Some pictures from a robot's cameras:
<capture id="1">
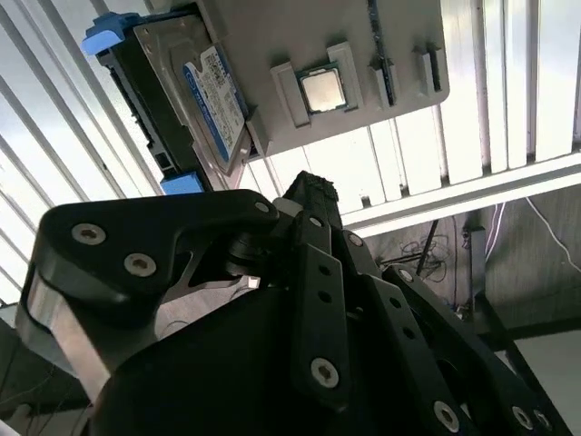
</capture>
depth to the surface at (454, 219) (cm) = 135
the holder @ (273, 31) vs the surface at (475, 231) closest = holder @ (273, 31)
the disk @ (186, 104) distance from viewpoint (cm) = 18
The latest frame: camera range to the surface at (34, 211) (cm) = 39
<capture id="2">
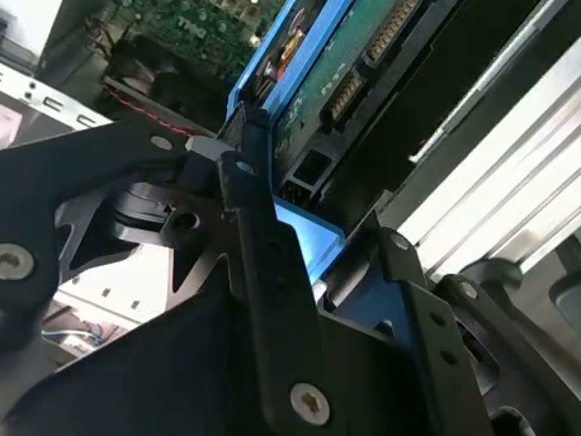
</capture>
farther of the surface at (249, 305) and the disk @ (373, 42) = disk @ (373, 42)
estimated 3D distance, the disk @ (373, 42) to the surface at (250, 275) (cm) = 6
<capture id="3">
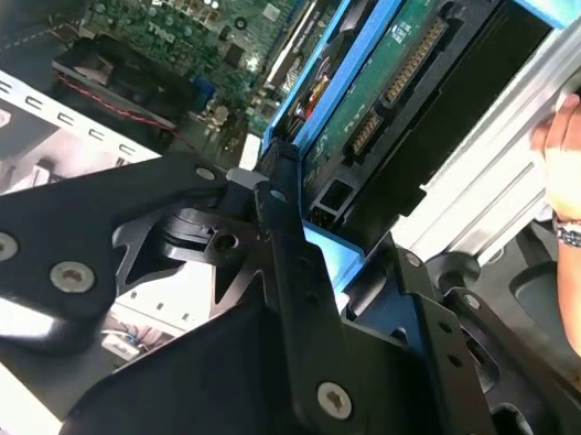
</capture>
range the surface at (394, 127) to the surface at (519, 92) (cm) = 41
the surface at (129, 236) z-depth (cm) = 9
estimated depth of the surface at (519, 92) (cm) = 45
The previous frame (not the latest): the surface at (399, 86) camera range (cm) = 12
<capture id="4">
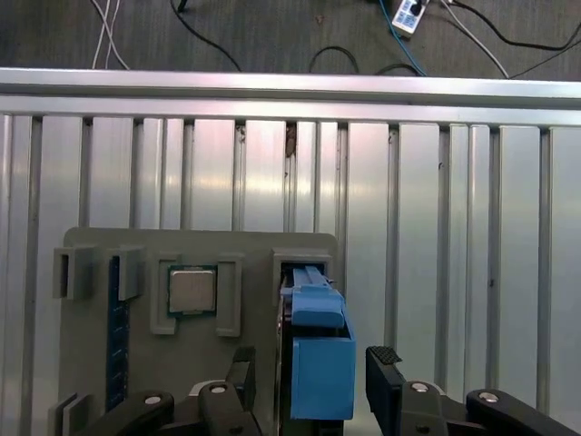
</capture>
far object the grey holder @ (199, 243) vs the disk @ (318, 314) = grey holder
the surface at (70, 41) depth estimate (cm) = 113
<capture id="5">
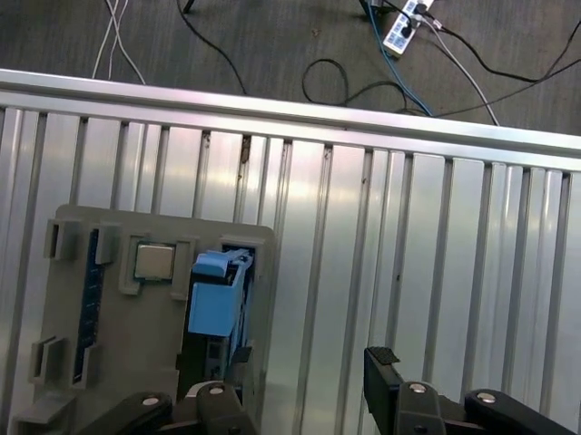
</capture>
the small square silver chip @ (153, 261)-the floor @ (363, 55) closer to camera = small square silver chip
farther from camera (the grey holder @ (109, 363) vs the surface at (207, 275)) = grey holder @ (109, 363)
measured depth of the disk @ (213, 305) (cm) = 19
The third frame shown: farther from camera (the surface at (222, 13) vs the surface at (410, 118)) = surface at (222, 13)
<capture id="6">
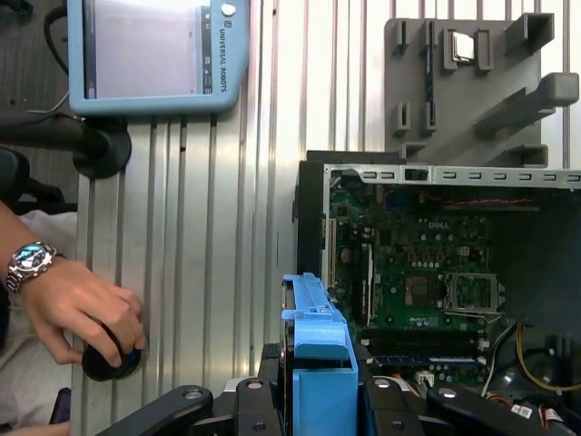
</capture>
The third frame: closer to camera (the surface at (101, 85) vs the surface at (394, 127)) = surface at (394, 127)
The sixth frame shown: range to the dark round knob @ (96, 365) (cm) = 42
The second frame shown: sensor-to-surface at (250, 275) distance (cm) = 8
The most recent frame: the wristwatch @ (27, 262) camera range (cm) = 43
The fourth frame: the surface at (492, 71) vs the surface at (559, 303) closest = surface at (559, 303)
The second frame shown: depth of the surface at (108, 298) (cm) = 64
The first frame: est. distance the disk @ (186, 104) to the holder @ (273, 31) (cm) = 14
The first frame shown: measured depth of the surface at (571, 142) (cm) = 33
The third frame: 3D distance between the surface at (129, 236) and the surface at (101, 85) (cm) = 25
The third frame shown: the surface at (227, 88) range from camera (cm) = 44
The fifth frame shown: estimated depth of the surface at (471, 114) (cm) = 121
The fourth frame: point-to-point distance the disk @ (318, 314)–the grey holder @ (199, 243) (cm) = 17
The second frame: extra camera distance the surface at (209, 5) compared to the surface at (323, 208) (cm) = 28
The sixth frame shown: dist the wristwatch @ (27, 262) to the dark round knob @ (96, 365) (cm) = 15
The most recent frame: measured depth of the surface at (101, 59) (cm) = 46
